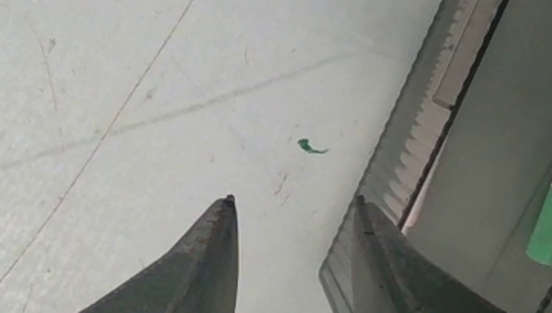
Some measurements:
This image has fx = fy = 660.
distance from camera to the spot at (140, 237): 26.1 centimeters.
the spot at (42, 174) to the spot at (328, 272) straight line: 11.5 centimeters.
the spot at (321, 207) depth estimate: 26.7 centimeters.
